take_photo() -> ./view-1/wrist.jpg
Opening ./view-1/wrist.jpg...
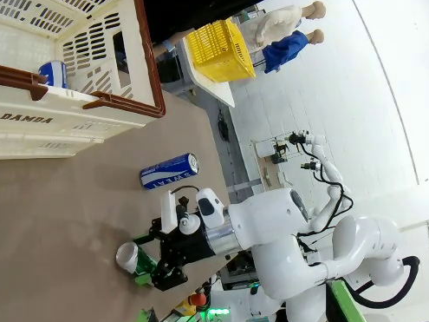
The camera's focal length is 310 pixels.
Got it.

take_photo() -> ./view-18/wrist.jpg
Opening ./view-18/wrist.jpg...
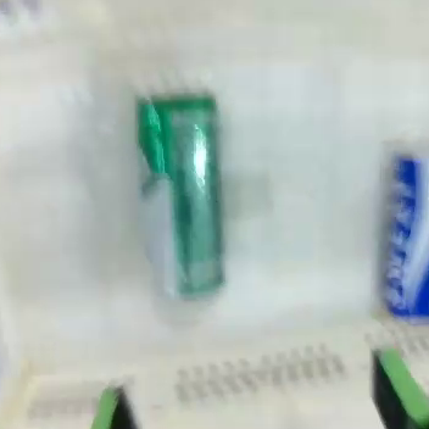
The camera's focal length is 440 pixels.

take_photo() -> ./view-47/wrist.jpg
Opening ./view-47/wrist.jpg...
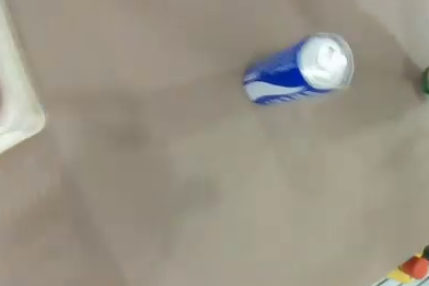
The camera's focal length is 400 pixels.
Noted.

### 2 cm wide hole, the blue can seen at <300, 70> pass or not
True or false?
false

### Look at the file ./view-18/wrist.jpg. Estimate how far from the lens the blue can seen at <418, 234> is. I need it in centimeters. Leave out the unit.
30.5

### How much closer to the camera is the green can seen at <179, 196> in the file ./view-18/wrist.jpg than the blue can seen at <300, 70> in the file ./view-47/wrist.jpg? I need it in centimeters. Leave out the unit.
5.0

